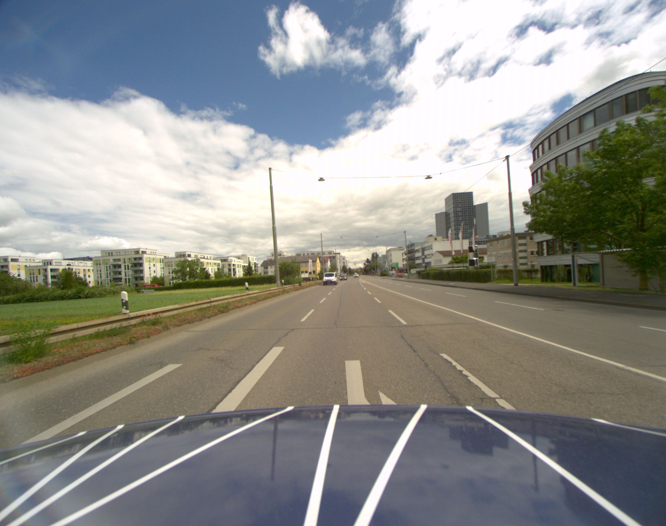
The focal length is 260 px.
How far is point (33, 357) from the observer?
4.24 metres

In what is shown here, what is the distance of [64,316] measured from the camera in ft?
82.7

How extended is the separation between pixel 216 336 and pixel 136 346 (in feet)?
6.14

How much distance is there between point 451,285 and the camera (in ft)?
86.3

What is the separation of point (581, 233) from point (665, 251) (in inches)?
150

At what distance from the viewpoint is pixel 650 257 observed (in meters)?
11.8

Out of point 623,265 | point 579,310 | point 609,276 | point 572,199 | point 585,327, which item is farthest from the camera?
point 609,276

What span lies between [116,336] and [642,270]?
21.3 metres

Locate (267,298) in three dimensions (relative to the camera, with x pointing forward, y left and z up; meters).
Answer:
(16.06, 4.05, -2.22)

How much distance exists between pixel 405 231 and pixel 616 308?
150 ft

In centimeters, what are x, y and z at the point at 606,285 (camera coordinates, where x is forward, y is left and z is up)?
(1643, -1780, -151)

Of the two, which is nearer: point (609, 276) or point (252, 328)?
point (252, 328)

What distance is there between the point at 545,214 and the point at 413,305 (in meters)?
10.5

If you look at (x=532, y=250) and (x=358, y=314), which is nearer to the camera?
(x=358, y=314)

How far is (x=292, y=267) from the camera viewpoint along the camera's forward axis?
25.9 meters

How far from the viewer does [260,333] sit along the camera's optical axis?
24.8 feet

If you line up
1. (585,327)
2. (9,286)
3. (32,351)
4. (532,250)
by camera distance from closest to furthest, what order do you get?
(32,351) < (585,327) < (532,250) < (9,286)

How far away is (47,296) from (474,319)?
9445 centimetres

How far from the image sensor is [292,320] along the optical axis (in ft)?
31.2

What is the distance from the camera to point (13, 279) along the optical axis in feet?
245

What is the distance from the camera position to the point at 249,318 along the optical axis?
34.1 feet

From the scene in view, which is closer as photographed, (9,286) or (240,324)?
(240,324)

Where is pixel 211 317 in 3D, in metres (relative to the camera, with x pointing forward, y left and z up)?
(9.46, 4.43, -2.01)
